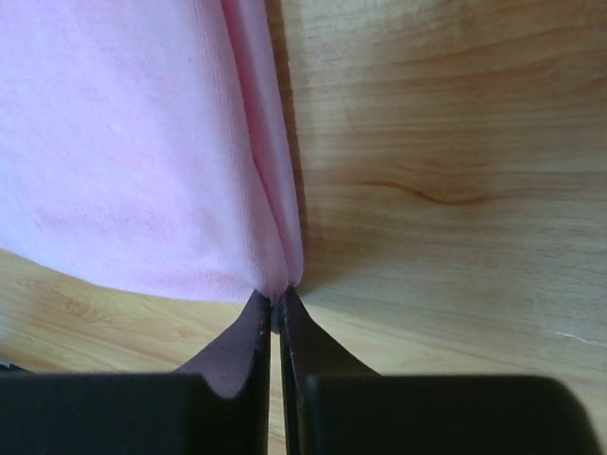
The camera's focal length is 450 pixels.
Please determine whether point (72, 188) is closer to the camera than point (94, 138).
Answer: no
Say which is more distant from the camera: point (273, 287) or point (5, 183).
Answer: point (5, 183)
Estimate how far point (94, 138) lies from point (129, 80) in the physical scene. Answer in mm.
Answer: 29 millimetres
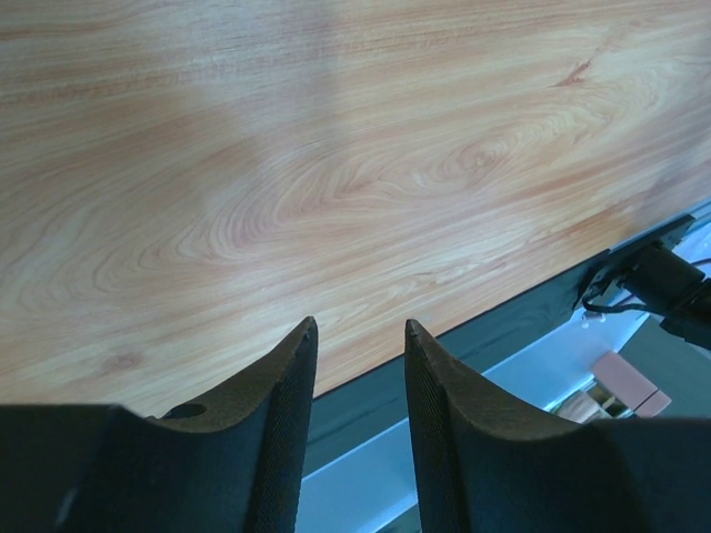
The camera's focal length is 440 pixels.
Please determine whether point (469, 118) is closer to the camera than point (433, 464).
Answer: no
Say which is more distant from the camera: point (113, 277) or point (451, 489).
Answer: point (113, 277)
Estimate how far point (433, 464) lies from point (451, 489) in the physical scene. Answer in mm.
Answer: 15 millimetres
